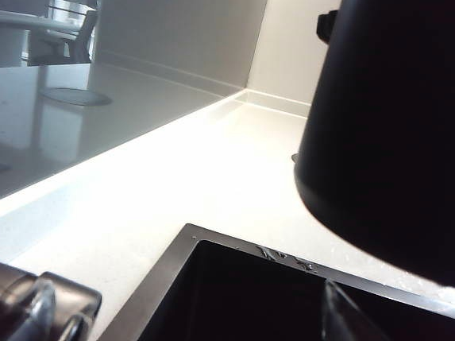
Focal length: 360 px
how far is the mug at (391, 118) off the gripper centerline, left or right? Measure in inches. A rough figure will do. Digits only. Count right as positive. 2
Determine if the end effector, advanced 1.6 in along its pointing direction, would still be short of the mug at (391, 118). No
